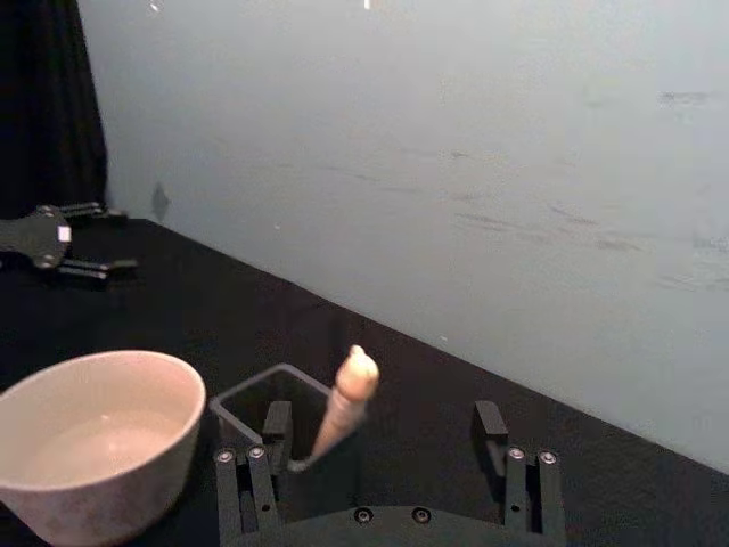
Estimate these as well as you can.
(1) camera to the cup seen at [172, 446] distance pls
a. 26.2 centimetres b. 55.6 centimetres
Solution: a.
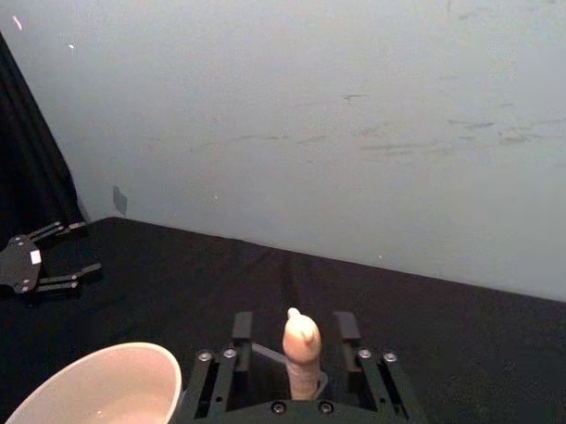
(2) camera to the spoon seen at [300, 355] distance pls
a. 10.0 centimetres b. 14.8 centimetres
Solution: b.
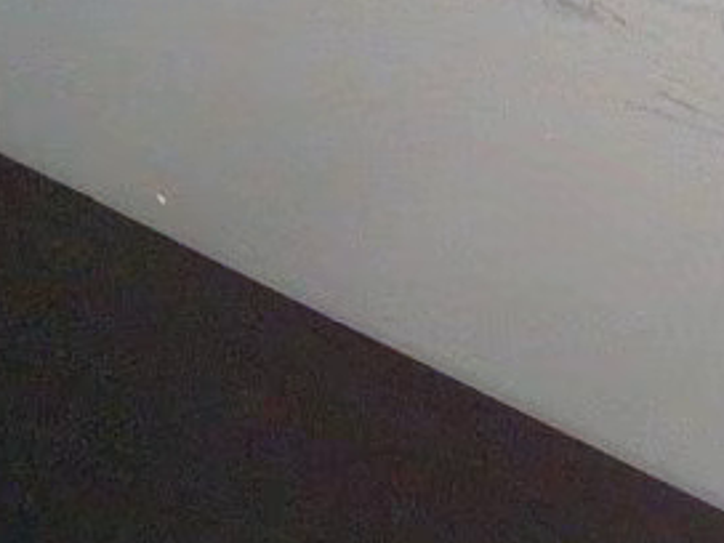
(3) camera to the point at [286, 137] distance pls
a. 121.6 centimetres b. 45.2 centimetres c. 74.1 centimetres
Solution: b.
